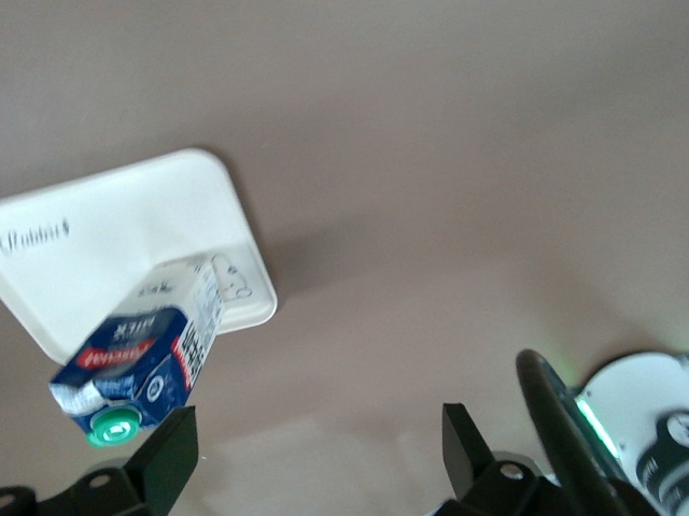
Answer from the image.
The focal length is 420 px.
Point to the milk, then give the depth in inches.
(x=145, y=360), 12.0 inches
The spot at pixel (x=257, y=335) to the spot at pixel (x=333, y=414), how far in inches? Answer in a sentence.
The actual distance between the spot at pixel (x=257, y=335) and the spot at pixel (x=333, y=414) is close to 6.9 inches.
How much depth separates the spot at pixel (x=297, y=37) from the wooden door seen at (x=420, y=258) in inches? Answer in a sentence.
I can't answer that: there isn't a wooden door in the photo.
